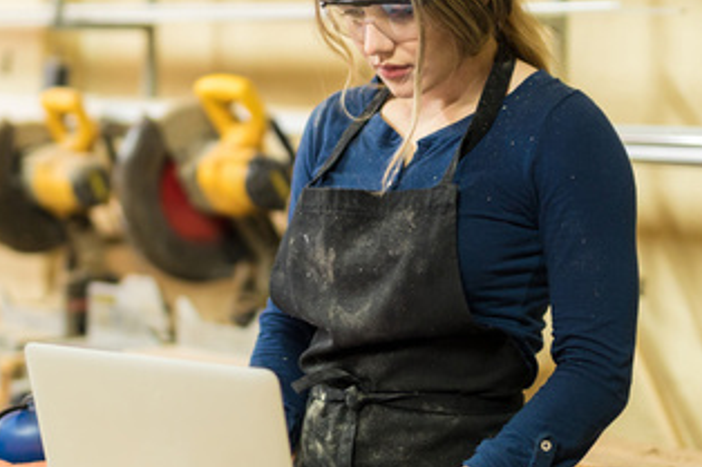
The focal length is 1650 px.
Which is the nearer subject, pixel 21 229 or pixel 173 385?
pixel 173 385

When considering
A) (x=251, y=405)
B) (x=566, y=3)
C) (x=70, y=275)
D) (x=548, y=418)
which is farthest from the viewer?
(x=70, y=275)

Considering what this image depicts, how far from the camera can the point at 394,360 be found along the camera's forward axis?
187cm

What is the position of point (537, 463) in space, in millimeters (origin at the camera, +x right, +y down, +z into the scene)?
(192, 238, 1716)

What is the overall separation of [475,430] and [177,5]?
2343 mm

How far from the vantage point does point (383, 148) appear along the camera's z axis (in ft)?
6.42

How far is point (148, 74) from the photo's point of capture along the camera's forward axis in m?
4.06

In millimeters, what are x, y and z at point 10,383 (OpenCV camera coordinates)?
(-743, 327, 3572)

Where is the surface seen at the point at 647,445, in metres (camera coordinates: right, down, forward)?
(0.51, 0.36, 2.86)

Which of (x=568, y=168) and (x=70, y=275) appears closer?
(x=568, y=168)

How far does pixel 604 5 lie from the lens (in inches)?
105

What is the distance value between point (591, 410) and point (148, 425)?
514mm

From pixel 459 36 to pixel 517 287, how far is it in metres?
0.28

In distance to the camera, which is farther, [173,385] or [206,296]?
[206,296]

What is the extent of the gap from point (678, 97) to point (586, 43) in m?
0.23

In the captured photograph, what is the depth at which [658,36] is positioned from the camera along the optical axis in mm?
3092

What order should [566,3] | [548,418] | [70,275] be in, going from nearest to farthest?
[548,418], [566,3], [70,275]

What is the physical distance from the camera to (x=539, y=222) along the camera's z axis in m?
1.81

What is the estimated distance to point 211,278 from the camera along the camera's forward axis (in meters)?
3.54

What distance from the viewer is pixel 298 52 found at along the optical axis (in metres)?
3.82

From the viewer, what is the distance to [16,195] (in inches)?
148

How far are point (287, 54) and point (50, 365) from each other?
7.92ft

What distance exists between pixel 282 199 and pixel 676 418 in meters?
0.85
